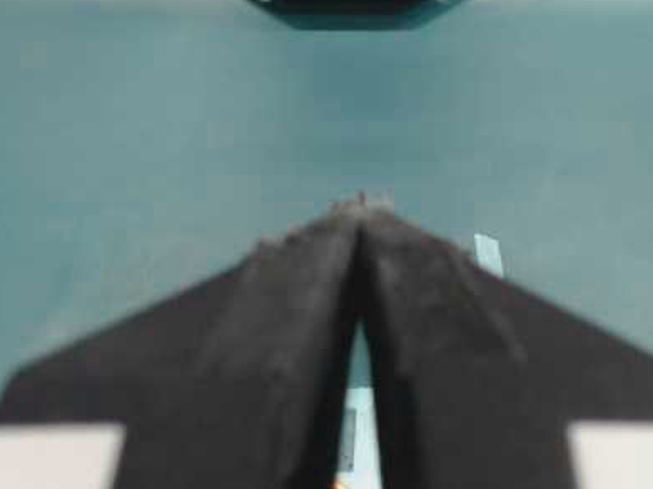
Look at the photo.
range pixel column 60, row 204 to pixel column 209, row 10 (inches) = 10.1
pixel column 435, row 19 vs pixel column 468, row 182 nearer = pixel column 468, row 182
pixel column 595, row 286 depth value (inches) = 21.1
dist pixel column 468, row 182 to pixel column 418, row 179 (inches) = 1.1
